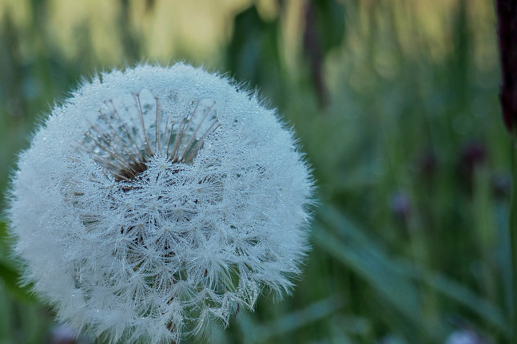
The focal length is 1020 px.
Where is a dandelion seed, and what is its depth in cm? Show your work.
Position in the image: (159, 206)
Edge pixels: (17, 244), (306, 164)
Apparent span = √((306 - 17)² + (244 - 164)²) = 300 px
Real span ≈ 5.0 cm
Distance = focal length × real span / apparent span = 1020 × 5.0 / 300 = 17.0 cm
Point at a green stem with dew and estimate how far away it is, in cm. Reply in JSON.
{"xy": [513, 333], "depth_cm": 14.8}
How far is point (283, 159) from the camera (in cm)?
17.0
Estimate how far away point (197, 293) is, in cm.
16.6
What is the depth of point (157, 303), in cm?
16.4
